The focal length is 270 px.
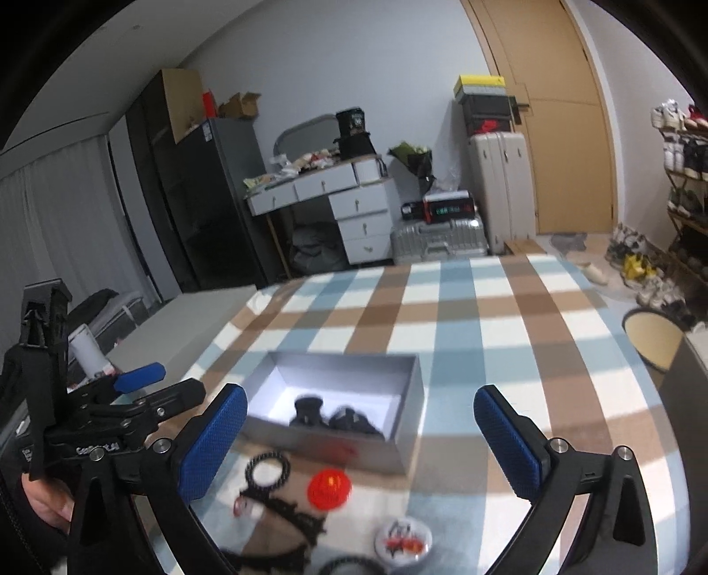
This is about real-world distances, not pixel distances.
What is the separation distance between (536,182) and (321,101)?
1.66 m

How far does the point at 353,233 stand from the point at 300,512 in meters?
1.57

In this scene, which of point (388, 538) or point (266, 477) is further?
point (266, 477)

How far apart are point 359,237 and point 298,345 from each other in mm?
1297

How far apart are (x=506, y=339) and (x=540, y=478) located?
11.67 inches

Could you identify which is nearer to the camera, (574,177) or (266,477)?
(266,477)

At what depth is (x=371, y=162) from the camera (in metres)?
1.40

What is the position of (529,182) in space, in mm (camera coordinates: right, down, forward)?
(868, -649, 1113)

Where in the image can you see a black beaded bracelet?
(267, 471)

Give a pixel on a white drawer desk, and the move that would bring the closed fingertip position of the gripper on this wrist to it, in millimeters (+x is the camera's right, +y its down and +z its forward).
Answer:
[354, 208], offset (-45, -618, 1393)

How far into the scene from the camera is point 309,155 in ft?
5.11

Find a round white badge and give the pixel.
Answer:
(402, 541)

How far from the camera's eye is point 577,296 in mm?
336

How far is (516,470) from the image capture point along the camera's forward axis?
6.4 centimetres

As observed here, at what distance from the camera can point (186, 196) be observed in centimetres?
176.6

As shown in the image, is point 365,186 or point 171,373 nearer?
point 171,373

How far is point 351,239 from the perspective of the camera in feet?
5.42

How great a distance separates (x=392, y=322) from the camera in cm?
42.2

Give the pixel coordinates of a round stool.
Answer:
(654,335)

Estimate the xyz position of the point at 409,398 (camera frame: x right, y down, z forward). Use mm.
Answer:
(38, 74, 211)

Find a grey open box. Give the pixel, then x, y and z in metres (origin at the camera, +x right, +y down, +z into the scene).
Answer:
(398, 437), at (0.026, 0.094, 0.180)

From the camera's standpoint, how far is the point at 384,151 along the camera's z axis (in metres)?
1.69
